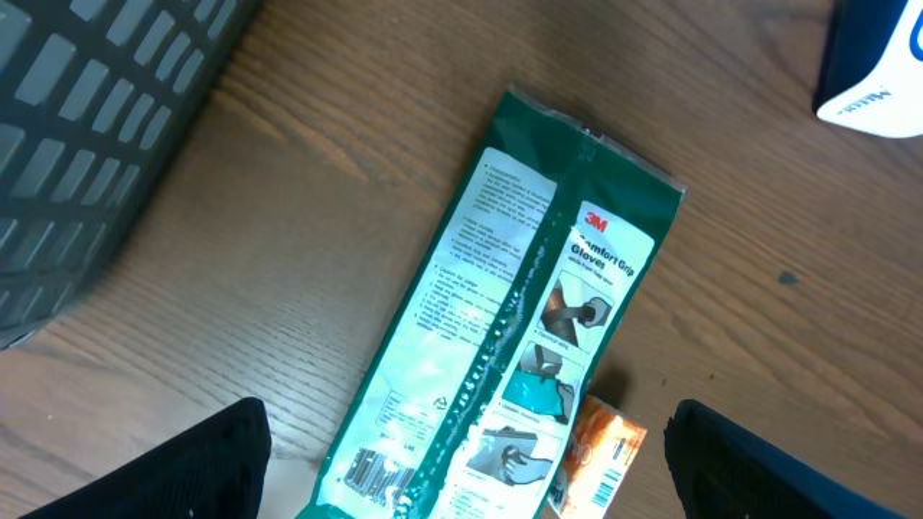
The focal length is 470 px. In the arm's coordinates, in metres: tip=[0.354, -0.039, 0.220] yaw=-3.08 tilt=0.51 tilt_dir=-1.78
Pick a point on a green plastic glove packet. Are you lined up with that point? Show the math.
Green plastic glove packet: at (447, 451)
Going straight down, the gripper lands at: (416, 325)
Offset right in the picture ≈ 0.019 m
Offset up in the picture ≈ -0.076 m
Picture right, in the arm's axes = (cos(yaw), sin(yaw)) = (cos(-3.08), sin(-3.08)) = (-0.998, -0.062)
Picture up, in the arm's axes = (-sin(yaw), cos(yaw)) = (0.062, -0.998)
Move = offset right · picture right + offset up · picture up = 0.019 · (-0.998, -0.062) + (-0.076) · (0.062, -0.998) = (-0.024, 0.075) m
Target = tip + move = (0.354, -0.039) + (-0.024, 0.075) = (0.330, 0.036) m
Distance to move = √((-0.024)² + 0.075²) = 0.079 m
Lined up (within 0.02 m)? 0.079 ≥ 0.02, so no
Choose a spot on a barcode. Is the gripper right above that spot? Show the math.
Barcode: at (380, 477)
Going straight down, the gripper lands at: (416, 325)
Offset right in the picture ≈ -0.022 m
Offset up in the picture ≈ -0.093 m
Picture right, in the arm's axes = (cos(yaw), sin(yaw)) = (cos(-3.08), sin(-3.08)) = (-0.998, -0.062)
Picture up, in the arm's axes = (-sin(yaw), cos(yaw)) = (0.062, -0.998)
Move = offset right · picture right + offset up · picture up = -0.022 · (-0.998, -0.062) + (-0.093) · (0.062, -0.998) = (0.016, 0.094) m
Target = tip + move = (0.354, -0.039) + (0.016, 0.094) = (0.370, 0.055) m
Distance to move = √(0.016² + 0.094²) = 0.095 m
Lined up (within 0.02 m)? 0.095 ≥ 0.02, so no
